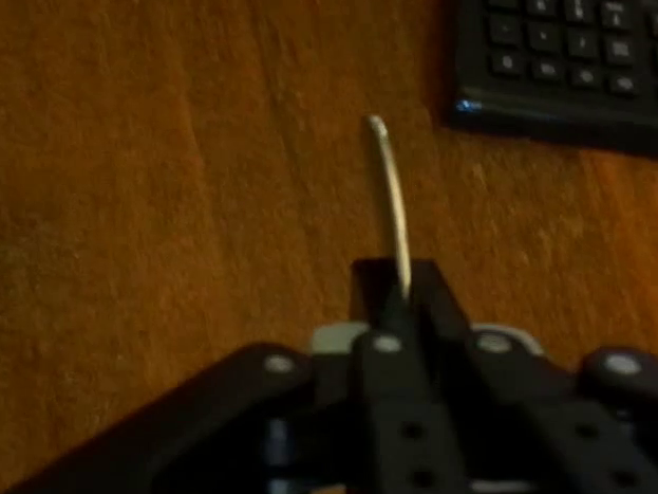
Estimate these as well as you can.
Question: I'd like the distance from the camera to the wooden table at (x=44, y=164). Answer in cm. A rough figure will do.
Answer: Around 30 centimeters.

Question: between pixel (x=493, y=379) and pixel (x=8, y=3) which is further from camera
Answer: Pixel (x=8, y=3) is further away.

Question: How long would a straight line from pixel (x=19, y=405) to the wooden table at (x=44, y=164) be in cm? A rough figure will do.
Answer: Approximately 10 centimeters.

Question: I want to know how far pixel (x=19, y=405) is from the camera. Answer in cm. A rough figure will do.
Answer: It's about 28 centimeters away.

Question: Pixel (x=513, y=44) is further than pixel (x=165, y=358) by how much in cm? A rough figure will do.
Answer: That's about 6 centimeters.

Question: camera to pixel (x=625, y=62) distance pls
Answer in cm. A rough figure will do.
Answer: Roughly 37 centimeters.

Question: Estimate the distance that separates pixel (x=625, y=62) and pixel (x=202, y=157). Answer in cm. A rough figure will do.
Answer: Around 20 centimeters.

Question: Give me the range from the camera to pixel (x=202, y=157). Answer in cm. A rough figure will do.
Answer: It's 32 centimeters away.

